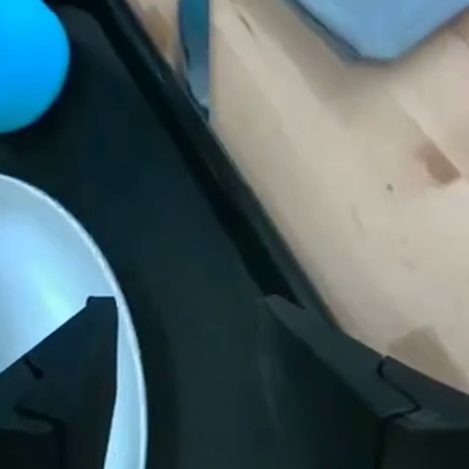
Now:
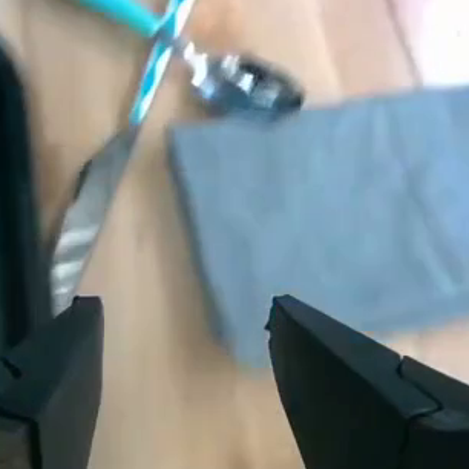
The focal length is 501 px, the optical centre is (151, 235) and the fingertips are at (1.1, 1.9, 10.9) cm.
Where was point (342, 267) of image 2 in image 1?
out of view
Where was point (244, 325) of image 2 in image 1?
[363, 27]
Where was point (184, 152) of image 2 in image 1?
out of view
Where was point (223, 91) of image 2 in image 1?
out of view
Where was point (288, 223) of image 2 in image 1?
out of view
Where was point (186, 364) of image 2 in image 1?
[333, 95]
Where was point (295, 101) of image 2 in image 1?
out of view
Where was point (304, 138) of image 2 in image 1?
out of view
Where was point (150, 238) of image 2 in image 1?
[257, 20]
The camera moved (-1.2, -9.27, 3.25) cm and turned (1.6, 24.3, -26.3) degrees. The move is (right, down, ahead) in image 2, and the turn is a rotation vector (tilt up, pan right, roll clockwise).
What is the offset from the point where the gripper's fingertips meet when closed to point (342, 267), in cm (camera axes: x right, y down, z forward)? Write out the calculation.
In image 1: out of view, so can't triangulate
Depth by eye ≈ 23.6 cm
Right of the camera = (x - centre x) × depth / focal length = (342 - 151) × 23.6 / 501 = 9.0 cm
Down from the camera = (y - centre y) × depth / focal length = (267 - 235) × 23.6 / 501 = 1.5 cm
Offset = (right, down, depth) - fingertips = (9.0, 1.5, 23.6) - (1.1, 1.9, 10.9) = (7.9, -0.4, 12.7) cm
Would the fingertips close on that exact spot? no
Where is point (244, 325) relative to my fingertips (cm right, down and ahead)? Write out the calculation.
In image 1: (363, 27)
Lens distortion: small
Corrected for the turn = (363, 27) rotated by (-1.6, -24.3, 26.3) degrees = (203, 121)
Shift in y = 121 - 325 = -204 px
Pixels from centre = 121 - 235 = -114 px
Depth = (focal length × move down - pixels from centre × move ahead) / shift = (501 × (-9.27) - (-114) × 3.25) / (-204) = (-4644.27 - (-370.5)) / (-204) = -4273.77 / (-204) = 20.9 cm
Right of the camera = (x - centre x) × depth / focal length = (244 - 151) × 20.9 / 501 = 3.9 cm
Down from the camera = (y - centre y) × depth / focal length = (325 - 235) × 20.9 / 501 = 3.8 cm
Offset = (right, down, depth) - fingertips = (3.9, 3.8, 20.9) - (1.1, 1.9, 10.9) = (2.8, 1.9, 10.0) cm
Would the fingertips close on that exact spot? no
